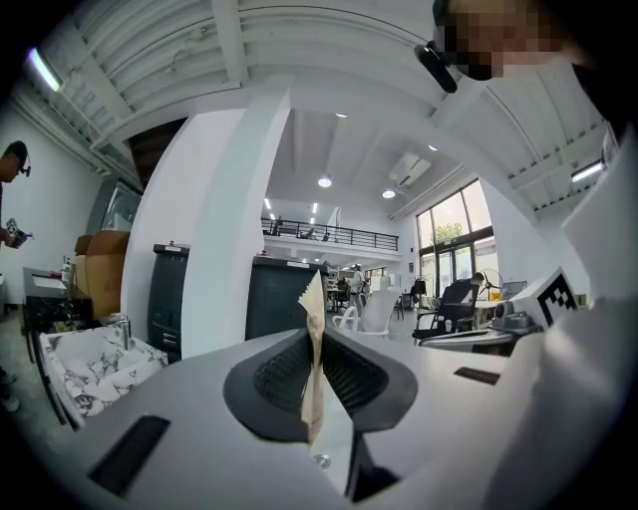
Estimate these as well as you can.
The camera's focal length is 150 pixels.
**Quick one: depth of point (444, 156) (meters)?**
~3.89 m

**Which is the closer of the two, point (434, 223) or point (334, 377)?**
Point (334, 377)

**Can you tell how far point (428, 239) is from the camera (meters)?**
~5.73 m

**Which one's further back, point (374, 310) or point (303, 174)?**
Point (303, 174)

